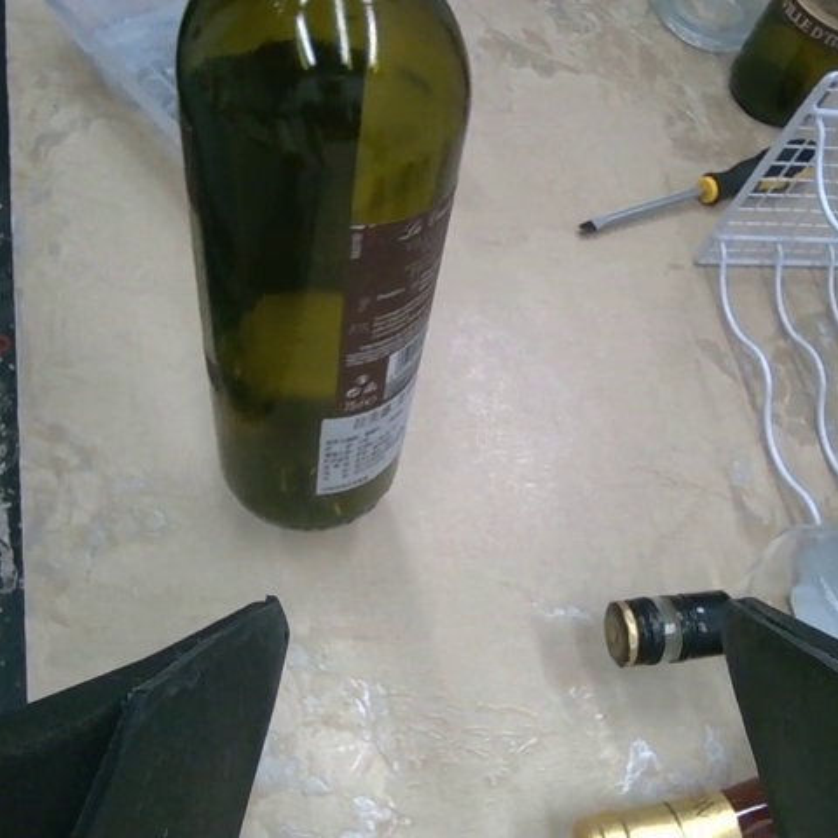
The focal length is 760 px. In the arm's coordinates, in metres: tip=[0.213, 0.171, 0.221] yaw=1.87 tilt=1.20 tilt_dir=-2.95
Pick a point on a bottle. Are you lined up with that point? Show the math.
Bottle: pixel (325, 86)
Going straight down, the gripper lands at: (381, 718)
Offset right in the picture ≈ -0.045 m
Offset up in the picture ≈ 0.111 m
Picture right, in the arm's axes = (cos(yaw), sin(yaw)) = (cos(1.87), sin(1.87)) = (-0.295, 0.956)
Picture up, in the arm's axes = (-sin(yaw), cos(yaw)) = (-0.956, -0.295)
Move = offset right * picture right + offset up * picture up = -0.045 * (-0.295, 0.956) + 0.111 * (-0.956, -0.295) = (-0.093, -0.076) m
New position = tip + move = (0.213, 0.171) + (-0.093, -0.076) = (0.120, 0.095) m
Distance to move = sqrt((-0.093)^2 + (-0.076)^2) = 0.120 m
Lined up (within 0.02 m)? 0.120 >= 0.02, so no
